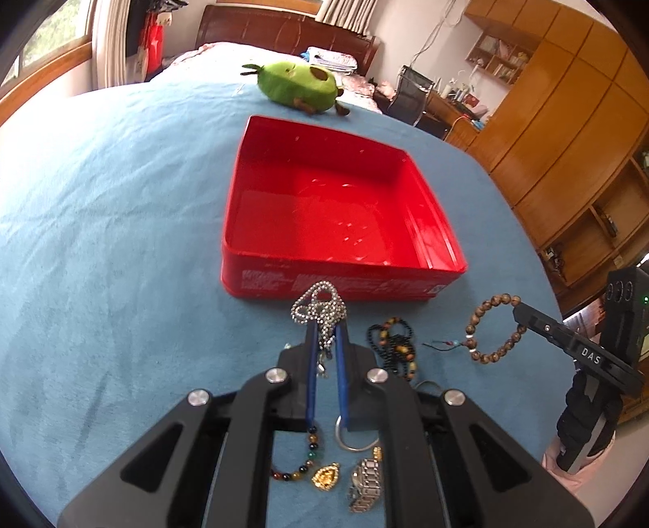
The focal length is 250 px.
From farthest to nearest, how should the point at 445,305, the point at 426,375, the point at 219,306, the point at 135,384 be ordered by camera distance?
the point at 445,305, the point at 426,375, the point at 219,306, the point at 135,384

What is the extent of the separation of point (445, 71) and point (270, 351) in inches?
131.49

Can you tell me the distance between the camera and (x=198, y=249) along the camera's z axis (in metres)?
0.201

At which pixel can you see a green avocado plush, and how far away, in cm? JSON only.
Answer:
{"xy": [300, 82], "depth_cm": 39.6}

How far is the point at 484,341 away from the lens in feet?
0.828

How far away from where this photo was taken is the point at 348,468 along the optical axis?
142mm

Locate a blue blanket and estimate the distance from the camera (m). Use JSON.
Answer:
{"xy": [120, 211], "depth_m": 0.189}

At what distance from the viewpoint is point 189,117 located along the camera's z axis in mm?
309

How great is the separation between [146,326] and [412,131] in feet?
2.247

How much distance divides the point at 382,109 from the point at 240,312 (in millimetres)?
2592

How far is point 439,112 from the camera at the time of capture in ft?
6.733

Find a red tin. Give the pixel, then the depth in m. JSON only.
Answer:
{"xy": [337, 211], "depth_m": 0.285}

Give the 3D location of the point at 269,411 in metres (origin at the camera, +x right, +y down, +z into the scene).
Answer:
(-0.016, 0.043, 0.063)

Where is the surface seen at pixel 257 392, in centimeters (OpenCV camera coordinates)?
(-2.0, 3.8, 6.6)

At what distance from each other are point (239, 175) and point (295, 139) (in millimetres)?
94

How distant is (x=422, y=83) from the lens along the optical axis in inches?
62.43

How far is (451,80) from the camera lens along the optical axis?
6.817 ft

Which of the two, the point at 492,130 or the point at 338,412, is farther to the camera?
the point at 492,130

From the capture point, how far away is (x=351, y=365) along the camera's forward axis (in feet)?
0.273

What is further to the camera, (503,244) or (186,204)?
(503,244)
